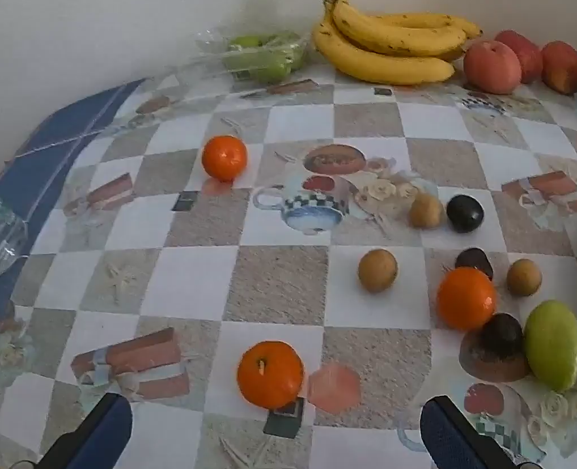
<question>17 inches — is the bench at 209,263 closer than that to the camera? (Y/N)</question>
<answer>Y</answer>
<question>Tell me how far into the scene pixel 143,380 sits, measured from the camera. Roughly is fine.</question>
<answer>The scene depth at pixel 143,380 is 8 inches.</answer>
<question>What's the z-distance of pixel 248,332 from the camera? Roughly is fine.</question>
<answer>In this image, the depth of pixel 248,332 is roughly 8 inches.</answer>
<question>How far is pixel 227,86 away from the bench at 209,263? Roughly is fine.</question>
<answer>Pixel 227,86 and the bench at 209,263 sit about 12 inches from each other.</answer>
<question>How much distance separates the camera from pixel 531,445? Roughly is fine.</question>
<answer>Looking through the camera, pixel 531,445 is about 5 inches away.</answer>
<question>distance from camera to pixel 227,86? Roughly is fine.</question>
<answer>By my estimate, pixel 227,86 is 17 inches from the camera.</answer>
